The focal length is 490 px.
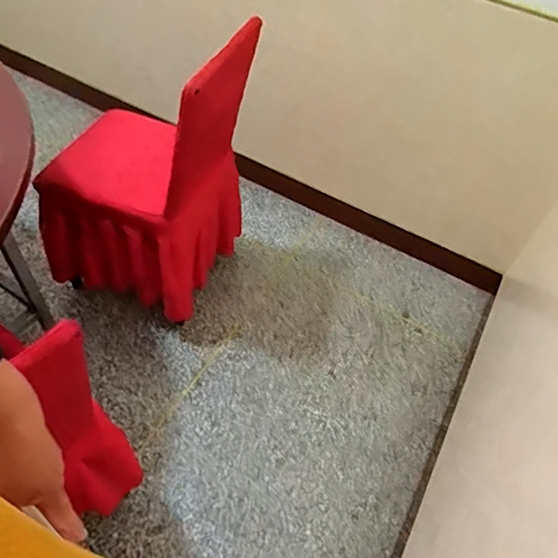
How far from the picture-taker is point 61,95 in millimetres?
2449

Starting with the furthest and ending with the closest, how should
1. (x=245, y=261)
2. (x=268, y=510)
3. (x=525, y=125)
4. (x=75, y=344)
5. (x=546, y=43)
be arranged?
1. (x=245, y=261)
2. (x=525, y=125)
3. (x=546, y=43)
4. (x=268, y=510)
5. (x=75, y=344)

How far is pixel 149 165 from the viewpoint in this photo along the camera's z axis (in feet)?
4.479

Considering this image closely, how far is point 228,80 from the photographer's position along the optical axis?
117.2 centimetres

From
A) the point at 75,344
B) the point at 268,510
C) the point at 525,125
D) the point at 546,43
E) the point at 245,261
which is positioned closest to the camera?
the point at 75,344

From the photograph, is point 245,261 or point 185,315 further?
point 245,261

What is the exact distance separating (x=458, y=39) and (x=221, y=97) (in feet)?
2.878

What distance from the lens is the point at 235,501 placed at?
1.296 meters

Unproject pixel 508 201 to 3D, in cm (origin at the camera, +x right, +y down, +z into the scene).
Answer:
(79.0, -26.8, 168.0)

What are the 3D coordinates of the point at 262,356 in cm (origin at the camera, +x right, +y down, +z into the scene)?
(-5.4, 25.2, 158.4)

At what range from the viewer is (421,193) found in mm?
1869

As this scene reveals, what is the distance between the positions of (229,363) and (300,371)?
226mm

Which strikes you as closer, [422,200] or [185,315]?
[185,315]

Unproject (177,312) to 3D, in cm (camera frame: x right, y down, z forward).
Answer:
(-30.4, 10.0, 147.0)

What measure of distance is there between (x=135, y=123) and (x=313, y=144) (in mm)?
801

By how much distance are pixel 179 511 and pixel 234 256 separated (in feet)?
2.920

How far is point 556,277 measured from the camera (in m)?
1.539

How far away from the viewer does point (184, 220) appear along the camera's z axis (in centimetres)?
127.0

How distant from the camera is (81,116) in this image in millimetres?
2405

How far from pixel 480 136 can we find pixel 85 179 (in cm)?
129.3

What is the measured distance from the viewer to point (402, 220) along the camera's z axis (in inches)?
76.09

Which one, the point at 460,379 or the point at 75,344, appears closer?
the point at 75,344

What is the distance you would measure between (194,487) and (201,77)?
40.48 inches
